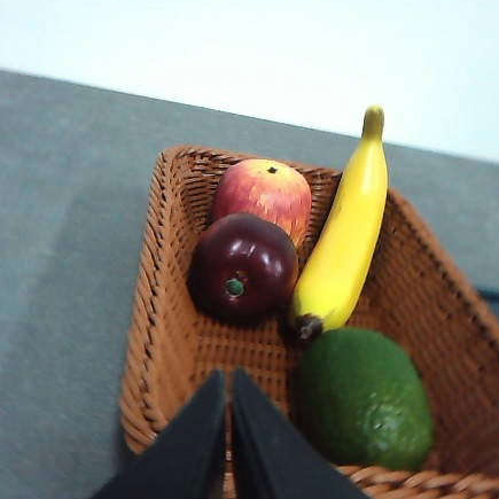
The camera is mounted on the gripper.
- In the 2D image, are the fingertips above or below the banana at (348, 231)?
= below
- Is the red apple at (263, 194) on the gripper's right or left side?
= right
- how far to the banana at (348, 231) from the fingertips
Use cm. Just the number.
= 25.0
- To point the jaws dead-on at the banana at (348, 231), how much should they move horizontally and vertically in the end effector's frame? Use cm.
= 8.0 right and 3.5 down
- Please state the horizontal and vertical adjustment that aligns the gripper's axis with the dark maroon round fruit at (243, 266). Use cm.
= 0.7 right and 3.4 down
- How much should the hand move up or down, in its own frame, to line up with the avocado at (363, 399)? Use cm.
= 6.3 down
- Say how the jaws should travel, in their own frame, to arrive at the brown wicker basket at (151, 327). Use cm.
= 3.4 left, 3.5 down and 9.5 forward
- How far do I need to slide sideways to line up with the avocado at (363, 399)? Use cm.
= 5.6 right
